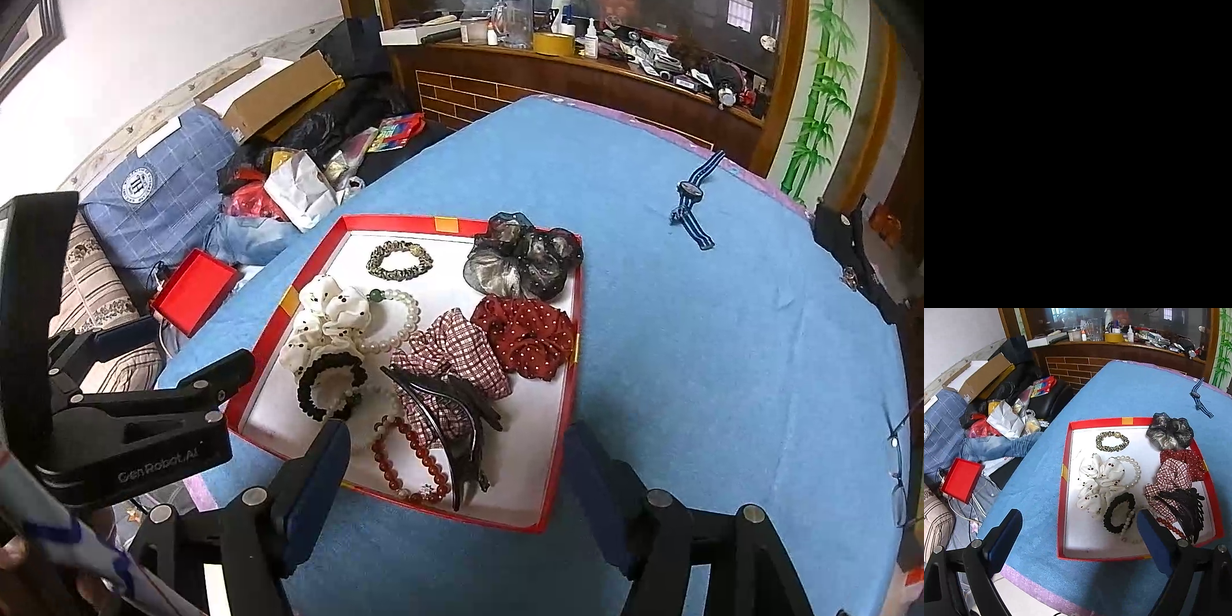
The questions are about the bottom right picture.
In the depth comparison of the spot at pixel 1118,401 and the open cardboard box at 985,374, the closer one is the spot at pixel 1118,401.
Of the spot at pixel 1147,364 and the spot at pixel 1143,505, the lower depth value goes to the spot at pixel 1143,505.
The vector from the open cardboard box at 985,374 to the spot at pixel 1180,410 has a length of 979 mm.
Looking through the camera, the spot at pixel 1074,447 is about 310 mm away.
From the viewpoint, the spot at pixel 1022,462 is farther than the spot at pixel 1051,495 by approximately 56 mm.
From the viewpoint of this photo, the spot at pixel 1180,410 is 362 mm away.
The spot at pixel 1118,401 lies at a distance from the spot at pixel 1022,462 of about 301 mm.
